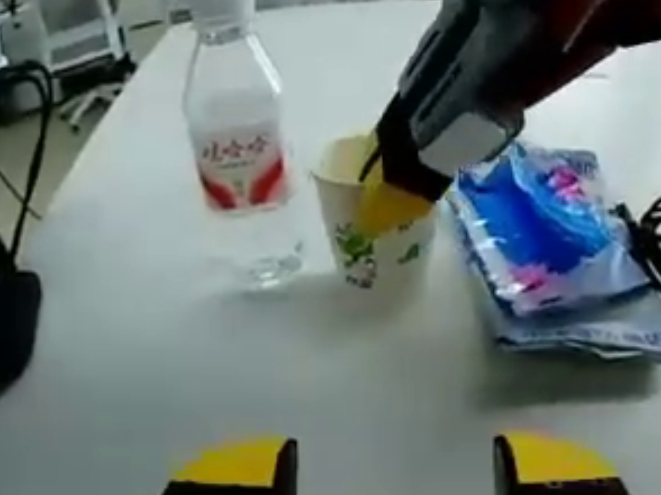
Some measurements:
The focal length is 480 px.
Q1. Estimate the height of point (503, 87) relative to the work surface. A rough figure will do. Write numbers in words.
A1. six inches

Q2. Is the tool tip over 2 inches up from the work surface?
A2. yes

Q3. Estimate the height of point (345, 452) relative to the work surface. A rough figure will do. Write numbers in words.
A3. zero inches

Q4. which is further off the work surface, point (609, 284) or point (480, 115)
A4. point (480, 115)

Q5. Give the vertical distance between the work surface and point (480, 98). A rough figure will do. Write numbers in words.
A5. six inches

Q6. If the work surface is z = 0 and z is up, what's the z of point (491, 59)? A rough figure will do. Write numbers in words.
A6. six inches

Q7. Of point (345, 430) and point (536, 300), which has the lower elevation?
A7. point (345, 430)

